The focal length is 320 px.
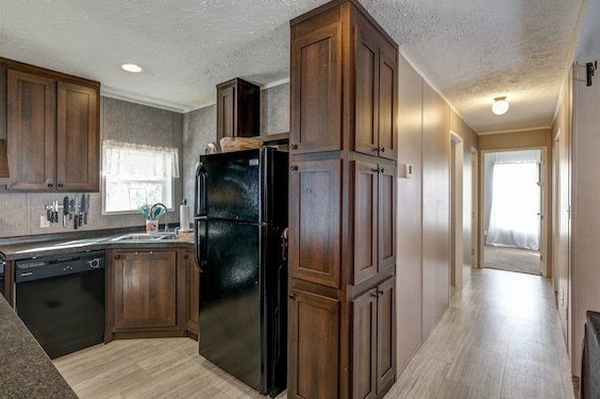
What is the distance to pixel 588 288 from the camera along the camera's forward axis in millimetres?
2427

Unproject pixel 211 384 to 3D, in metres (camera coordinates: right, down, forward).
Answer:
(-0.65, 1.34, 2.33)

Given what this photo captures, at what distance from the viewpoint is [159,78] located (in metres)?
2.94

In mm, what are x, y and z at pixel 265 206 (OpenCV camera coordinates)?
(-233, 48, 2129)

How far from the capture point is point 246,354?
2283 mm

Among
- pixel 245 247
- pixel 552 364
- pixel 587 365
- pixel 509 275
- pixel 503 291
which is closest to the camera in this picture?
pixel 587 365

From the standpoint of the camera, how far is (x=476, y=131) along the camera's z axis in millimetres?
5448

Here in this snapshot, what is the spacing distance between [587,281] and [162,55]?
3.60m

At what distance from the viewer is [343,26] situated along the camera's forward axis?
175 centimetres

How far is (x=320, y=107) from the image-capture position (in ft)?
6.05

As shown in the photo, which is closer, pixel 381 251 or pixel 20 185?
pixel 381 251

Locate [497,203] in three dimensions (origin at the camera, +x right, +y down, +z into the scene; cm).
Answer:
(468, 9, 785)

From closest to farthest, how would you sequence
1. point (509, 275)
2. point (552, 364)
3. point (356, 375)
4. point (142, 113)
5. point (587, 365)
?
point (587, 365) < point (356, 375) < point (552, 364) < point (142, 113) < point (509, 275)

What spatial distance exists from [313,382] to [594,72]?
2832 mm

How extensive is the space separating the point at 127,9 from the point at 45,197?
2127mm

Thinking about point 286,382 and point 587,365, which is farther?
point 286,382

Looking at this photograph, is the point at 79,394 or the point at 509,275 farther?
the point at 509,275

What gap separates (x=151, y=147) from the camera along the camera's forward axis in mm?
3735

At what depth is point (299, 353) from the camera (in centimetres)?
200

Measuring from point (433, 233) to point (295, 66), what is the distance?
2.21 m

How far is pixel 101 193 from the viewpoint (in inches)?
131

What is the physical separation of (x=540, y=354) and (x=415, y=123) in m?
2.24

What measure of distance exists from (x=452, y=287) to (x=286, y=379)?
3.26m
